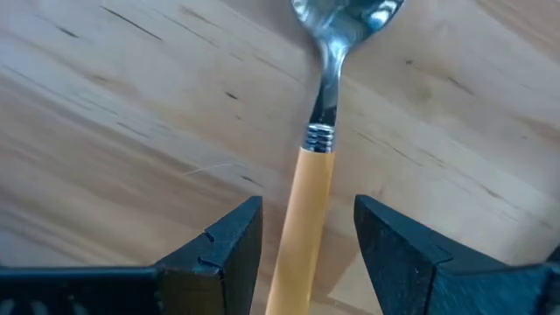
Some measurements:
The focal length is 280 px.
- In the wrist cam view, is the spoon seen at [315, 131] up or down from where the gripper points, and by how much? A rough figure will do. Don't use digits.
- three centimetres up
- Which direction along each gripper axis, and how far, to get the fingertips on the orange handle seen at [302, 227]? A rough figure will do. Don't use digits.
- zero centimetres left, one centimetre down and zero centimetres forward
